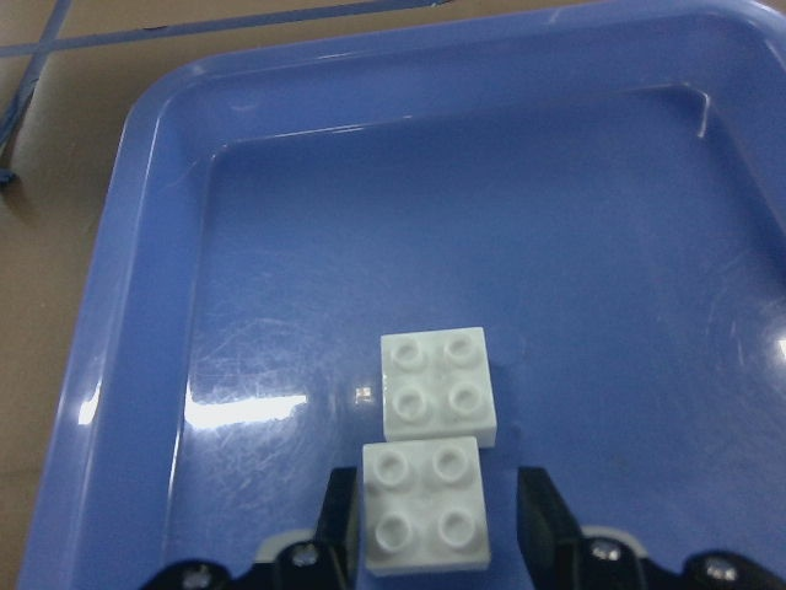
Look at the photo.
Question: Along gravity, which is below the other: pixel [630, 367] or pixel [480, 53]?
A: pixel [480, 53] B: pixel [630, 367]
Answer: B: pixel [630, 367]

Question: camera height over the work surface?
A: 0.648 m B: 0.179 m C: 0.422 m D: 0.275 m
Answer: B: 0.179 m

